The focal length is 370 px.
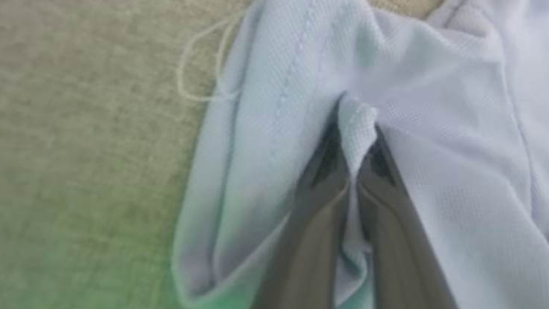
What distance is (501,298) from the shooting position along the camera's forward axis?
10.5cm

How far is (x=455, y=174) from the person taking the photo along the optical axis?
0.100 meters

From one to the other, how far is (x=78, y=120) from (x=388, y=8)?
0.264ft

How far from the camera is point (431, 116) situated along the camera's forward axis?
0.325ft

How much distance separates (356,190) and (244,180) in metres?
0.027

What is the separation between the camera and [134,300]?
0.303 feet

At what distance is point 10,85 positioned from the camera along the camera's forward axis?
0.080 metres

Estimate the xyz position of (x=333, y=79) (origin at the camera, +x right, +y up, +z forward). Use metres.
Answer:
(0.015, 0.019, 0.091)

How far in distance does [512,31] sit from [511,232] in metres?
0.063

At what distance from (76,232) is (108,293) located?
0.016 metres

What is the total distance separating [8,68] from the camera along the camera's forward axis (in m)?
0.079

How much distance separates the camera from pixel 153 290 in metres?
0.093

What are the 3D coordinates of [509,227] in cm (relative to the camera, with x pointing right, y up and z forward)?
(6.9, -2.2, 10.0)

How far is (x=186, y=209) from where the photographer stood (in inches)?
3.54

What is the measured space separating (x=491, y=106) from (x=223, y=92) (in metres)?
0.079

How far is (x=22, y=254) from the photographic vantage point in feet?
0.282

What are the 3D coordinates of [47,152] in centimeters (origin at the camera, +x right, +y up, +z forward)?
(-4.7, 0.1, 8.3)
